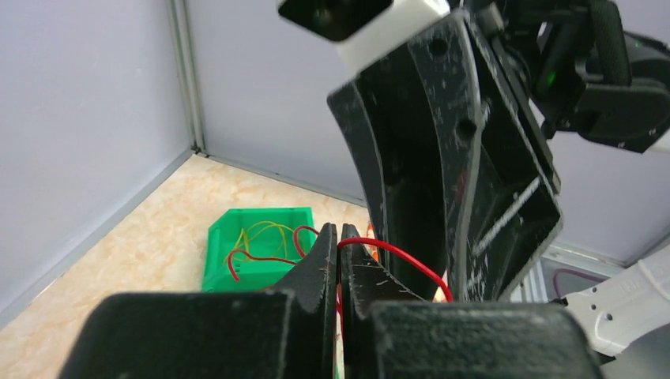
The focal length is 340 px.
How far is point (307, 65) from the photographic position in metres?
0.658

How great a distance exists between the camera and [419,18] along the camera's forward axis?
0.146 meters

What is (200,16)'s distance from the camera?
652mm

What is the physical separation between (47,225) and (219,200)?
0.900 ft

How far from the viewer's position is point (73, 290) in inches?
20.51

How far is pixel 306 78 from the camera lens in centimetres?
67.4

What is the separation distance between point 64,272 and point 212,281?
25.7 centimetres

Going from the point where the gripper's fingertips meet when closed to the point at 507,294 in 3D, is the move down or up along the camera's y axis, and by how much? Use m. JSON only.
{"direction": "down", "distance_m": 0.022}

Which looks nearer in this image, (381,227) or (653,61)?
(381,227)

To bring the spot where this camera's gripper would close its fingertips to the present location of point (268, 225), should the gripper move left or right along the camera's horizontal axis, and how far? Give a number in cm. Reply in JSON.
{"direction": "left", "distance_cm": 12.9}

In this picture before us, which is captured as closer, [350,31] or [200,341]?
[200,341]

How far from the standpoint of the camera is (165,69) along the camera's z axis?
682 mm

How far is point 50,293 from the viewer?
512 mm

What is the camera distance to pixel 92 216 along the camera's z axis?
23.93 inches

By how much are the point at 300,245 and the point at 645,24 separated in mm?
613

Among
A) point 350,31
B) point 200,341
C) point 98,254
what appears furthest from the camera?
point 98,254

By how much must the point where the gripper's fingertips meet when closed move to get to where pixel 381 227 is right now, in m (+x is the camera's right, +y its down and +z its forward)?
(0.018, -0.003, 0.001)

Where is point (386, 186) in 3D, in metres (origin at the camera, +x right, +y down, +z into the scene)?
(0.021, -0.001, 0.153)

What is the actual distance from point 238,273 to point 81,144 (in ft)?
1.110

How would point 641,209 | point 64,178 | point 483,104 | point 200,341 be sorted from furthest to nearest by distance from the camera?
point 641,209
point 64,178
point 483,104
point 200,341

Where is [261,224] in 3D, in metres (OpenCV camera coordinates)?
(-0.139, 0.062, 0.603)

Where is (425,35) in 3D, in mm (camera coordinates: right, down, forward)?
(33, -59, 131)

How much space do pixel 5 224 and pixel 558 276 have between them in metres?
0.934

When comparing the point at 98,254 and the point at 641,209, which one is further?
the point at 641,209

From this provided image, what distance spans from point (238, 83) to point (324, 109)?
0.637 feet

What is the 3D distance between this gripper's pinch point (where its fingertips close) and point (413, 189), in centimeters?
4.0

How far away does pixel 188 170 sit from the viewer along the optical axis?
2.475ft
